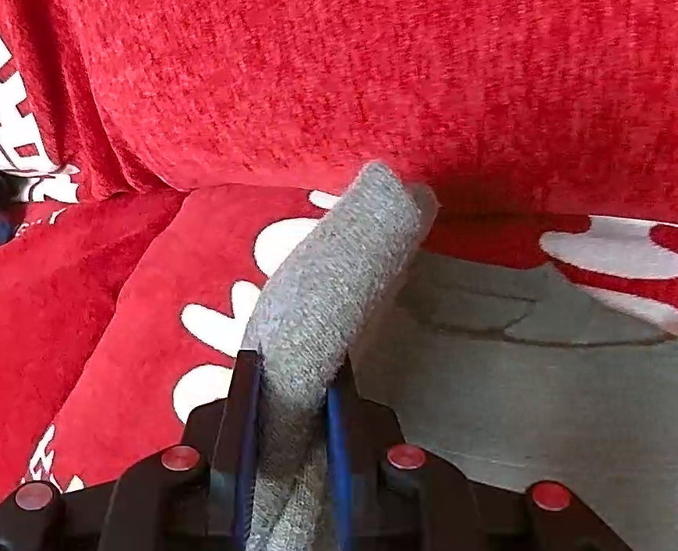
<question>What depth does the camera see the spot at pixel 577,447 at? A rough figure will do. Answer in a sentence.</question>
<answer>In this image, the depth of the spot at pixel 577,447 is roughly 21 cm.</answer>
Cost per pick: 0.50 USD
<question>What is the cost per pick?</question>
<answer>0.50 USD</answer>
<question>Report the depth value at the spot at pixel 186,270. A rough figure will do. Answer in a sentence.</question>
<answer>In camera coordinates, the spot at pixel 186,270 has a depth of 42 cm.</answer>
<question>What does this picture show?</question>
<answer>A black gripper holds a folded piece of grey knit fabric over a soft red surface with white and grey printed patterns.</answer>
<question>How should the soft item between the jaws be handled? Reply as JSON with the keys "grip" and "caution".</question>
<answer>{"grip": "close the jaws gently but firmly on the folded fabric", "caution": "avoid snagging or stretching the knit"}</answer>
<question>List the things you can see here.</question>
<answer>grey knit fabric item, black gripper, red patterned fabric</answer>
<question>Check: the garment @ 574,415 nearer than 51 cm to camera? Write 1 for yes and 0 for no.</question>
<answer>1</answer>
